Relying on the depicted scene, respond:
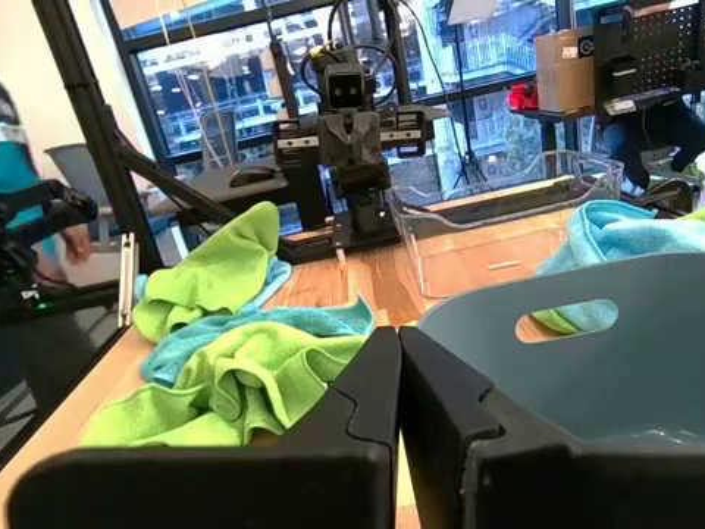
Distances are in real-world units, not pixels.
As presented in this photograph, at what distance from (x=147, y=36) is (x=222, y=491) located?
4.195 m

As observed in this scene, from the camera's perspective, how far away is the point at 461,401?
2.72 inches

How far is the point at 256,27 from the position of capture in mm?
3550

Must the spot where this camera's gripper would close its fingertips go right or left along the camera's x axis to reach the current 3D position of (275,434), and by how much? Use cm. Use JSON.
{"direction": "left", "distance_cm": 7.4}

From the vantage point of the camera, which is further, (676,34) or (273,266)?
(676,34)

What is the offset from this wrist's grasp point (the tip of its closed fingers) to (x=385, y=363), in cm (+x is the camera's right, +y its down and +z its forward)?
(-0.6, -0.1, -2.5)

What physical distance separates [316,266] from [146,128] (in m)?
3.477

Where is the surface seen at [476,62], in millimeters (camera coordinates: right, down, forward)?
(943, -1533, 3589)

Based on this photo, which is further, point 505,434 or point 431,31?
point 431,31

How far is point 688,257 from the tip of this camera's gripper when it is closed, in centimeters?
23.8

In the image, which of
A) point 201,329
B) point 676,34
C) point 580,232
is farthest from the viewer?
point 676,34

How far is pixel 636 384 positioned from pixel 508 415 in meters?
0.277

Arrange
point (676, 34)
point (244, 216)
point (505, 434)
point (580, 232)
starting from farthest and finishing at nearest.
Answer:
point (676, 34) > point (244, 216) > point (580, 232) > point (505, 434)

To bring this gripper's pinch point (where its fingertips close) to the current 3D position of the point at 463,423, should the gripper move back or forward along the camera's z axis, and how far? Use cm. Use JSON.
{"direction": "back", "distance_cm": 4.6}

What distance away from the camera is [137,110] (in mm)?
3638

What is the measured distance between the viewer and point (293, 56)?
2.500m

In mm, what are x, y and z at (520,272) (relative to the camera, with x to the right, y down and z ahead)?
(201, 10, 567)

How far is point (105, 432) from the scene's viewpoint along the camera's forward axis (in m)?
0.388

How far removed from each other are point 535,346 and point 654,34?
94.70 inches

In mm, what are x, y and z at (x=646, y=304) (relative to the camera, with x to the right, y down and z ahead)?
(174, 24, 277)

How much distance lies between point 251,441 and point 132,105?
3.838 metres

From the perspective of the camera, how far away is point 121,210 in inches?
28.95

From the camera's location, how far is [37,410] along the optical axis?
1.665 ft

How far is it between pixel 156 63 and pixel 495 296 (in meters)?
3.997

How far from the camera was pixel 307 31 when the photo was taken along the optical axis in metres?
3.587

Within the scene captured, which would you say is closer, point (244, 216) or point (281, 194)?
point (244, 216)

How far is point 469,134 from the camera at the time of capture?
12.118 ft
